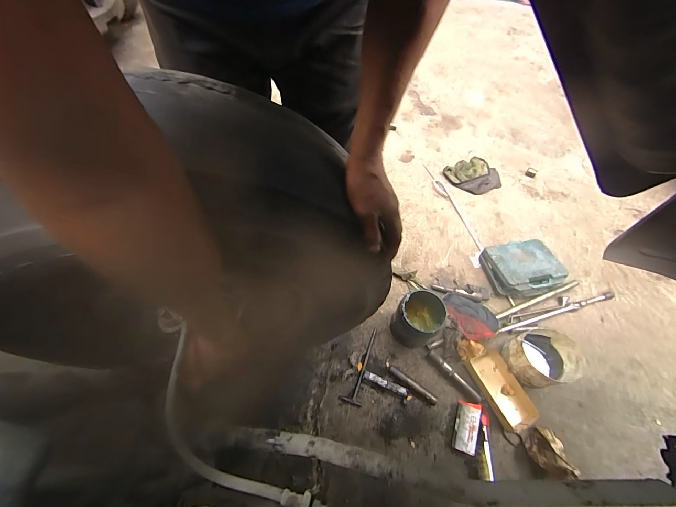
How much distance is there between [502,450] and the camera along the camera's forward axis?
0.822 metres

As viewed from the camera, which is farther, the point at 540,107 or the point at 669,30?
the point at 540,107

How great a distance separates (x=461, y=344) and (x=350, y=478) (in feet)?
1.595

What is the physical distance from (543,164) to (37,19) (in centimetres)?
163.1

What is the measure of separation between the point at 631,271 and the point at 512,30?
1656 mm

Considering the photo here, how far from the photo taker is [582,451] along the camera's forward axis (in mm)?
834

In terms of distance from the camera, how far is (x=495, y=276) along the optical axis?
1020mm

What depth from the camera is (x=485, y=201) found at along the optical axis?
48.53 inches

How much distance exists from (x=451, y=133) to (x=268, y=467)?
4.915ft

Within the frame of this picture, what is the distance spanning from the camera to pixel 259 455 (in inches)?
30.04

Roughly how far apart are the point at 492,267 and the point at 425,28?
915 millimetres

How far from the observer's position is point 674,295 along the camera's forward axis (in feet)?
3.471

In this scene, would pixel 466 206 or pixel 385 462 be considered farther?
pixel 466 206

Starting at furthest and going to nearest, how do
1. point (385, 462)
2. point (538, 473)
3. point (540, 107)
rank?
point (540, 107) → point (538, 473) → point (385, 462)

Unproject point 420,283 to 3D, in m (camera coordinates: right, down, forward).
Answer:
(0.288, 0.104, 1.025)

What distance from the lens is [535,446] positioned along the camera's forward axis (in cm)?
78.8

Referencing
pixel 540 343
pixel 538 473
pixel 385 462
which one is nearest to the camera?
pixel 385 462

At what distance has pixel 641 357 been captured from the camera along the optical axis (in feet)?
3.112

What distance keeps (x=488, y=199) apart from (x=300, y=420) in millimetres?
1104

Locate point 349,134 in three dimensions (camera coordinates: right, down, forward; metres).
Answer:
(0.022, -0.225, 0.554)

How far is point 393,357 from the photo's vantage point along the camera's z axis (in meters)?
0.926

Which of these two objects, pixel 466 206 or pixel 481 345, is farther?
pixel 466 206

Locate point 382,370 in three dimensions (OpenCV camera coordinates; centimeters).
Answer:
(13.7, 36.3, 90.3)
